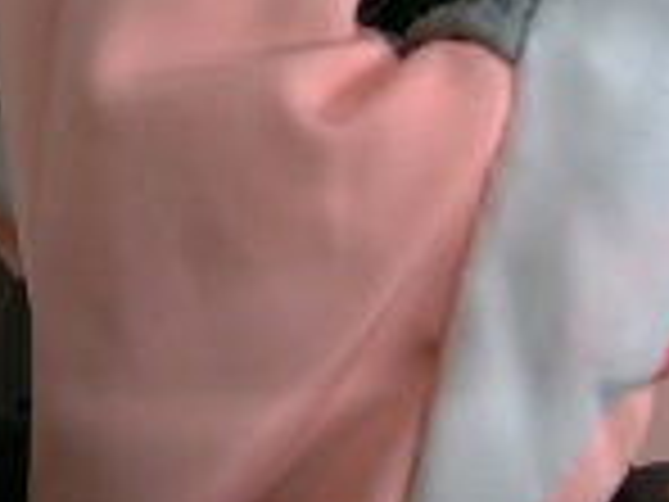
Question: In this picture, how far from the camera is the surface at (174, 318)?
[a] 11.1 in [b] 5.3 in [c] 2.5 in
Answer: c

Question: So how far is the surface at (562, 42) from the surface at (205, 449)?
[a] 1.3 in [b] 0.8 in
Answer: a

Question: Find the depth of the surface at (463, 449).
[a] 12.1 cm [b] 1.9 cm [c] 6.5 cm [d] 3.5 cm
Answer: c

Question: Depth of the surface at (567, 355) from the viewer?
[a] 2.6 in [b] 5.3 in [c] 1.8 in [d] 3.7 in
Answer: a

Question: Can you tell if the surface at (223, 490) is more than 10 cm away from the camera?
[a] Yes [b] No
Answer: b

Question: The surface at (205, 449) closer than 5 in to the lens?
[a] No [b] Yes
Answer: b

